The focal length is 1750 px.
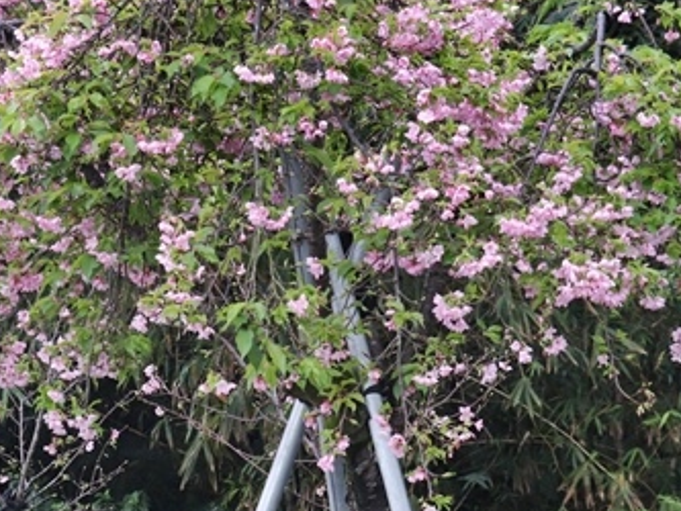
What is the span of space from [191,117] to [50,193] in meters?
0.40

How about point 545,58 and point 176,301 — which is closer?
point 176,301

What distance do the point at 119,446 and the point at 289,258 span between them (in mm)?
3298

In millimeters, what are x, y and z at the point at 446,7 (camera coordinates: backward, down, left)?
(-4271, -598, -254)

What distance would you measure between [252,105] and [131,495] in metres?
4.46

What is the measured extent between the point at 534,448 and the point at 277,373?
13.1 ft

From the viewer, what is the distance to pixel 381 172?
13.0 feet

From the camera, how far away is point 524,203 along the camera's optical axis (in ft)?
13.6

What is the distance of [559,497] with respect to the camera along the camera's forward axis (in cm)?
794

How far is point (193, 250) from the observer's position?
383cm

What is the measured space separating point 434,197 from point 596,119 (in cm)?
79

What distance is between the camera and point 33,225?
13.6 ft

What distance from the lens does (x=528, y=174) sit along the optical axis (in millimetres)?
4232

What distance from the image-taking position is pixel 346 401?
3953 mm

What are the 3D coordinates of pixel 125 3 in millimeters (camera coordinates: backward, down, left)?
(-4107, -596, 505)

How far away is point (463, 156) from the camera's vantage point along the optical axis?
4009 mm

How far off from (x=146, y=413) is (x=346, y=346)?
201 inches

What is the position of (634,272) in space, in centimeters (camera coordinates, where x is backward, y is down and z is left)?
(-397, 4, -65)

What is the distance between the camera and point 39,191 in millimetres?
4176
